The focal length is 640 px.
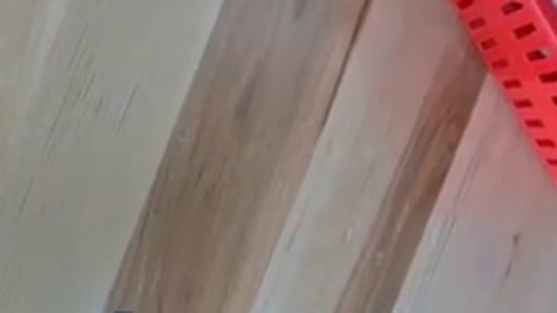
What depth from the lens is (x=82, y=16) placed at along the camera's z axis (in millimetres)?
199

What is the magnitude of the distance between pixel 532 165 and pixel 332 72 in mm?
75

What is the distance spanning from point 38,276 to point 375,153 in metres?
0.115

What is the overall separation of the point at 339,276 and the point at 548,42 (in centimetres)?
9.0

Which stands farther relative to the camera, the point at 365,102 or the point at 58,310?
the point at 365,102

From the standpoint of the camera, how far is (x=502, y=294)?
22.2 centimetres

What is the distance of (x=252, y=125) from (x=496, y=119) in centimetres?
8.2

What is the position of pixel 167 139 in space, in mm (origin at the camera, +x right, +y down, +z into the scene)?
(-35, -5, 202)

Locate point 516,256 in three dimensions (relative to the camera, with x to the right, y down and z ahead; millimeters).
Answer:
(79, 34, 224)

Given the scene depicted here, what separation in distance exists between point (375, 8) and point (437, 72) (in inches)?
1.13

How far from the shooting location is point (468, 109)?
0.223m

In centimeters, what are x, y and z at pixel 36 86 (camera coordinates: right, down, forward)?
(-7.5, -2.2, 19.5)

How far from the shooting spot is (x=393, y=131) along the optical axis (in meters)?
0.218

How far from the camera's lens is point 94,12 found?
7.88 inches

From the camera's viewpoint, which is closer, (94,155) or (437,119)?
(94,155)

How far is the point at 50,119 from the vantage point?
0.195m

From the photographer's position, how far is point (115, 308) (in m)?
0.196

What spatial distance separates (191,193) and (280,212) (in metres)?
0.029

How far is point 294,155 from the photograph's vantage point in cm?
21.1

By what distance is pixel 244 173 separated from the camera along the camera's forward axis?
0.678 feet
